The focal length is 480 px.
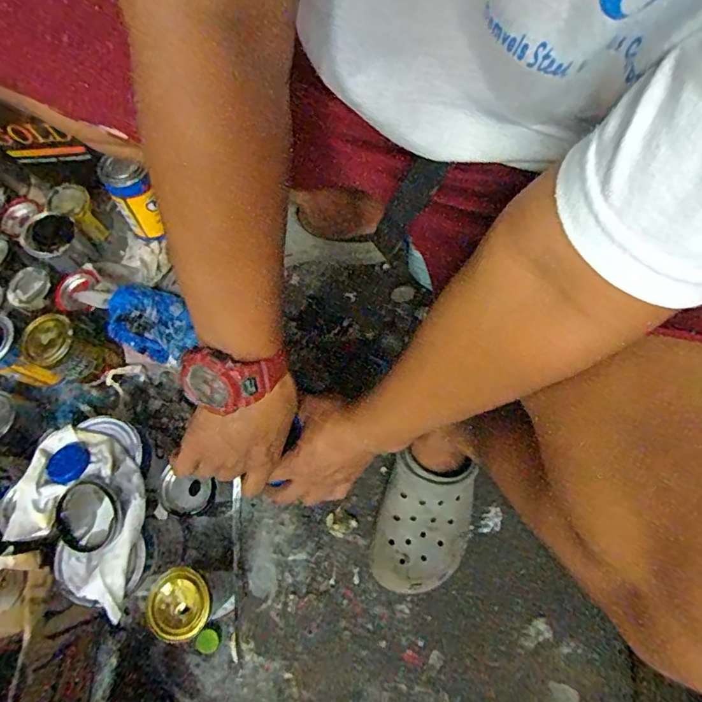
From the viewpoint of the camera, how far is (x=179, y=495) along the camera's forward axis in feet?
1.981

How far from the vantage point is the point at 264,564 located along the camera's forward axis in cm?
65.5

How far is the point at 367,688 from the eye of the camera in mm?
605

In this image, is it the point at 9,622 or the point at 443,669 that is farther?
the point at 9,622

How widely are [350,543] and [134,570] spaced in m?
0.267

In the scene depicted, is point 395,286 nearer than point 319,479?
No

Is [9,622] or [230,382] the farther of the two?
[9,622]

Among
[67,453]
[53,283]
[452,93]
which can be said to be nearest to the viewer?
[452,93]

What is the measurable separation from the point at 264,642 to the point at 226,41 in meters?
0.662

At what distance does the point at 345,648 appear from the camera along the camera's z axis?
61.7cm

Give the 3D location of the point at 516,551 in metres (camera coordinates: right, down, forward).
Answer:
(0.218, 0.264, 0.630)

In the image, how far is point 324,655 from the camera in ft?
2.022

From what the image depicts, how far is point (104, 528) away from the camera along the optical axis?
546 millimetres

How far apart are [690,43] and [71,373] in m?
0.713

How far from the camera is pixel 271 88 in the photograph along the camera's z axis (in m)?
0.254

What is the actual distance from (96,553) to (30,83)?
0.473 m

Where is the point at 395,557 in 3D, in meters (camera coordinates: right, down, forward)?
(0.056, 0.255, 0.594)

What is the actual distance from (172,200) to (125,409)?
0.544 m

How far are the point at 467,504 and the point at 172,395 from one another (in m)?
0.465

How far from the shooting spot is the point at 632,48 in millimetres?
215

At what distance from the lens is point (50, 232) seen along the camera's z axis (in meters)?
0.718

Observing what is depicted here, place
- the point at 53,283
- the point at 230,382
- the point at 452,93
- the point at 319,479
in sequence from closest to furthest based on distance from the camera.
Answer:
the point at 452,93 → the point at 230,382 → the point at 319,479 → the point at 53,283

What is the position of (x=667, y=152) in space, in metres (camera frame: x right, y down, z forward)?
(0.118, -0.074, 0.179)
